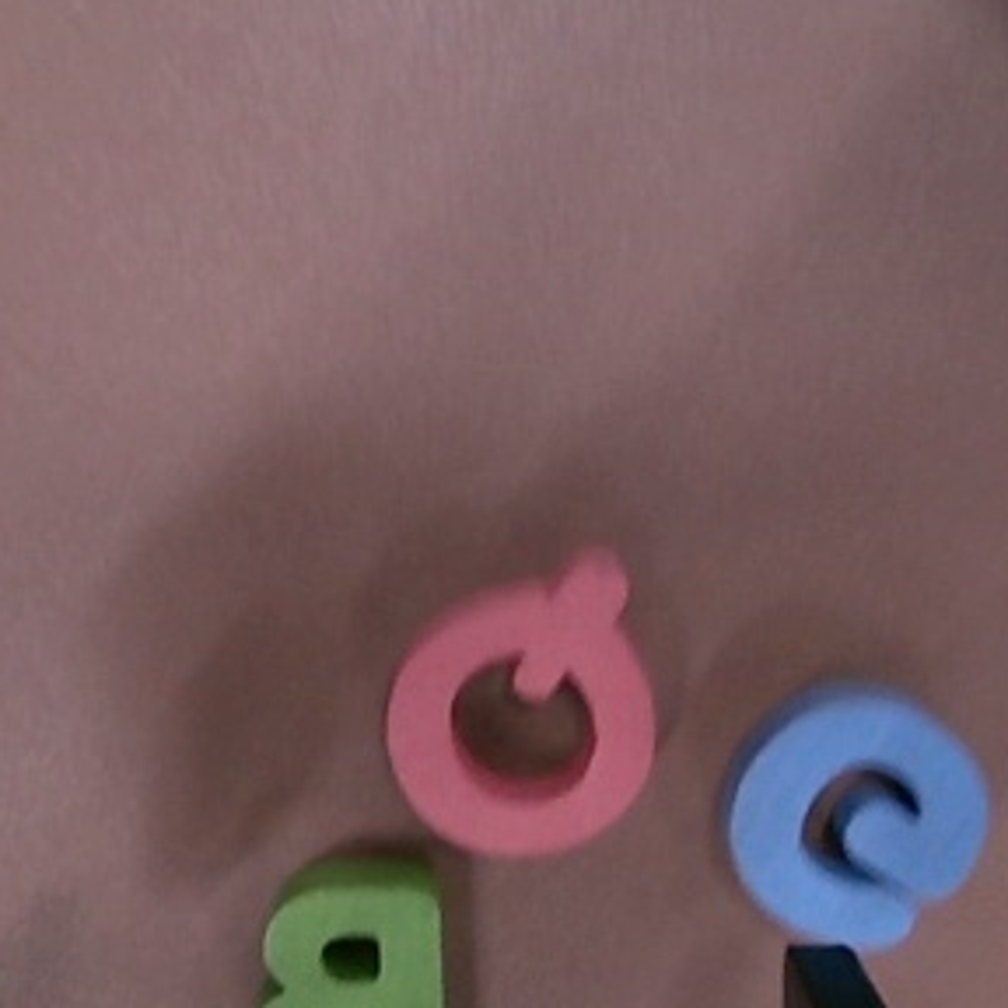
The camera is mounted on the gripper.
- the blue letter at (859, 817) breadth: 32 mm.
